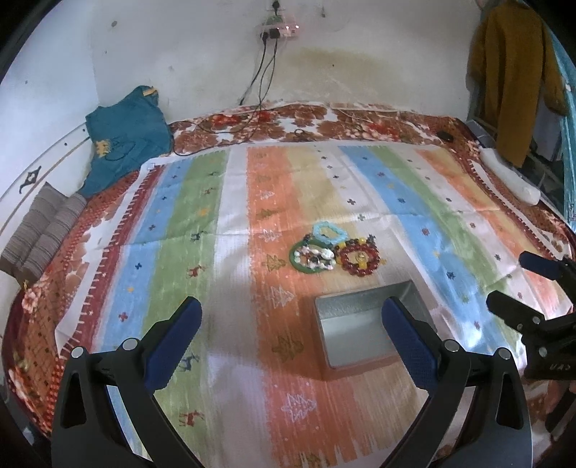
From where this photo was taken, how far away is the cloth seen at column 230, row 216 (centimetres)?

45.2

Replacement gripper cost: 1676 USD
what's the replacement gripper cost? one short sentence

The replacement gripper costs 1676 USD.

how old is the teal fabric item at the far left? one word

Unknown

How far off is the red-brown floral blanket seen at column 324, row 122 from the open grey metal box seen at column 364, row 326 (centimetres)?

82.2

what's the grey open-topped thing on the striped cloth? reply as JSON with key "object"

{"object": "open box"}

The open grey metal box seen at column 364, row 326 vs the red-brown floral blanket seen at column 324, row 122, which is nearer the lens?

open grey metal box

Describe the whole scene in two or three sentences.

A bed or similar flat surface is covered with a striped, patterned cloth over a red-brown floral one, with an open grey box and a small cluster of beaded and ring-shaped items on top. A teal cushion or cloth sits at the far left, and brown clothing hangs at the upper right. Black gripper parts show along the bottom and right edges.

